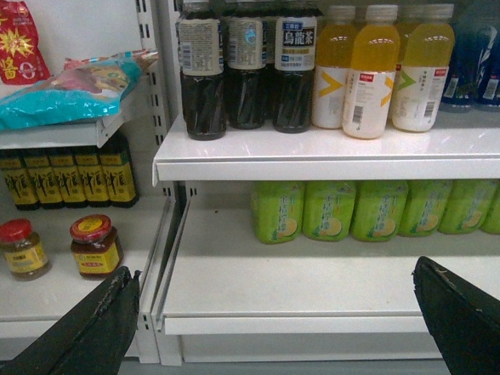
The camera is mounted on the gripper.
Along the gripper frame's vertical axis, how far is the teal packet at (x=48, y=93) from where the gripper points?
Down: 4.1cm
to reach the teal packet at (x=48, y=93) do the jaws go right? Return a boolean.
False
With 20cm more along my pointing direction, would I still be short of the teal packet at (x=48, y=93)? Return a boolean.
True
